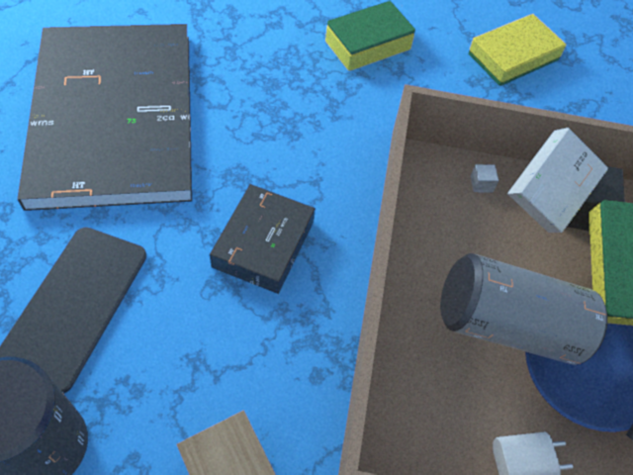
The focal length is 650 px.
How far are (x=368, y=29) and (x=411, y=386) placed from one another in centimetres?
43.0

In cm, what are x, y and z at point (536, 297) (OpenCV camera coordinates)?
(17.4, 4.7, 51.6)

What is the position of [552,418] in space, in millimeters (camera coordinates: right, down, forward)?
(208, 159, 576)

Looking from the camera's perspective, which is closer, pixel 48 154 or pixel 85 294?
pixel 85 294

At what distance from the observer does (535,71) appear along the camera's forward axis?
807 mm

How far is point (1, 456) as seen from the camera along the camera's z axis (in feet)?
1.407

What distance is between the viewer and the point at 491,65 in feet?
2.577

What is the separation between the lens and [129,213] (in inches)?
26.00

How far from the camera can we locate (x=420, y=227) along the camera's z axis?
26.44 inches

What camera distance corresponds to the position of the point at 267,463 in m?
0.488

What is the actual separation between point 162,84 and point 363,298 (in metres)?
0.330

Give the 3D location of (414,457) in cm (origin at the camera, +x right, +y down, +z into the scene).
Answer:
(8.3, 18.6, 55.0)

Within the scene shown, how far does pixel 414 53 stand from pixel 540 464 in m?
0.501

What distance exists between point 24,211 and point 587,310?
0.535 meters

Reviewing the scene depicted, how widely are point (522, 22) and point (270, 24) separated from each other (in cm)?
31.5

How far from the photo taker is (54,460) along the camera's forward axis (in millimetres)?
481

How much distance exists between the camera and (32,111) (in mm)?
694

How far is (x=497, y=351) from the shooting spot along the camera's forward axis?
0.605m

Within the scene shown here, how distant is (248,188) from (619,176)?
0.375 metres
